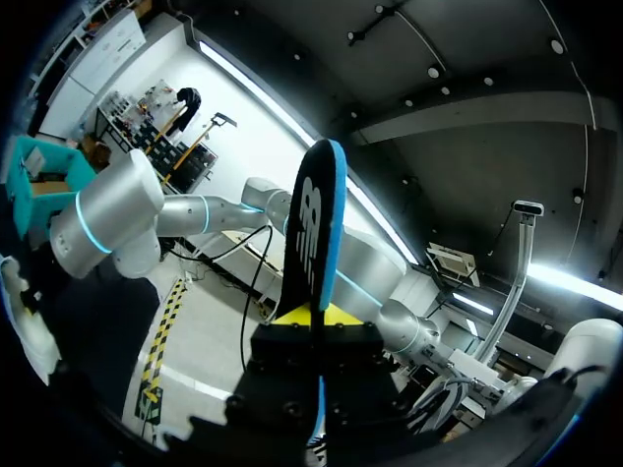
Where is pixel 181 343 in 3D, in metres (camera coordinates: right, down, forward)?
(-1.051, 0.892, 1.256)

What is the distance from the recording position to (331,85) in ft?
8.228

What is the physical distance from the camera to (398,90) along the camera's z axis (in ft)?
6.176

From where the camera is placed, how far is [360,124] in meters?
2.714

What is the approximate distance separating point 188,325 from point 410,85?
10.990 feet

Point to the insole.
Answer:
(317, 224)

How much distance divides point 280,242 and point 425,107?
2737 millimetres

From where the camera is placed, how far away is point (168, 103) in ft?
7.162

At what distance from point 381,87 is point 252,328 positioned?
343.2 cm

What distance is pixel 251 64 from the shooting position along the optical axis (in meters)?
2.227

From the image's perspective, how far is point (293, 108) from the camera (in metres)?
2.534

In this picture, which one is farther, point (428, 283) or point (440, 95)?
point (428, 283)

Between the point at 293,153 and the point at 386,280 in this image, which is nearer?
the point at 386,280

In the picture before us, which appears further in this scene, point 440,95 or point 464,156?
point 464,156

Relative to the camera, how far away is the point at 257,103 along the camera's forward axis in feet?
8.876

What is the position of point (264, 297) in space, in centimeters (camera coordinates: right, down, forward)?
(-79.5, 107.4, 331.4)

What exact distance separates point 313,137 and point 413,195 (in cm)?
215.7

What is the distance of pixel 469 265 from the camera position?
2.675m
